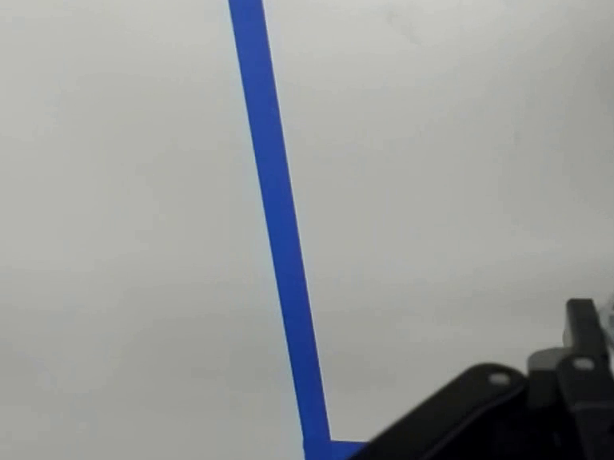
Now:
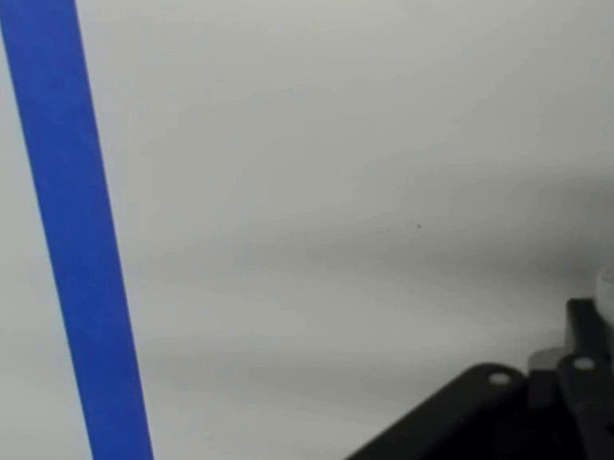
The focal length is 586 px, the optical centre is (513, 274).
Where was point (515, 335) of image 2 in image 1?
[470, 182]
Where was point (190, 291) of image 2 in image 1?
[322, 178]
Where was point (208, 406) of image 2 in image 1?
[332, 238]
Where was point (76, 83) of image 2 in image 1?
[273, 87]
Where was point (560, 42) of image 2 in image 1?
[470, 42]
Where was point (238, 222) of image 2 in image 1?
[342, 141]
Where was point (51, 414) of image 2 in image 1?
[261, 252]
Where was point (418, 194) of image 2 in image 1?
[418, 118]
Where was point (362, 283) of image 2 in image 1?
[398, 164]
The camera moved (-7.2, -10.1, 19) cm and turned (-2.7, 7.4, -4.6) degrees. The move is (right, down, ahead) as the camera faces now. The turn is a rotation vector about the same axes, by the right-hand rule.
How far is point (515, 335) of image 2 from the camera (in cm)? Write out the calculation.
Same point in image 1: (470, 182)
Lens distortion: small
Without the rotation = (470, 182) rotated by (2.7, -7.4, 4.6) degrees = (401, 145)
Disparity in y = 145 - 335 = -190 px
Pixels from centre = 145 - 274 = -129 px
Depth = (focal length · move down - pixels from centre · move ahead) / disparity = (586 · (-10.1) - (-129) · 19) / (-190) = (-5918.6 - (-2451)) / (-190) = -3467.6 / (-190) = 18.3 cm
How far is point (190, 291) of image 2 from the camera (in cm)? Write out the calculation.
Same point in image 1: (322, 178)
Lens distortion: small
Without the rotation = (322, 178) rotated by (2.7, -7.4, 4.6) degrees = (242, 124)
Disparity in y = 124 - 291 = -167 px
Pixels from centre = 124 - 274 = -150 px
Depth = (focal length · move down - pixels from centre · move ahead) / disparity = (586 · (-10.1) - (-150) · 19) / (-167) = (-5918.6 - (-2850)) / (-167) = -3068.6 / (-167) = 18.4 cm
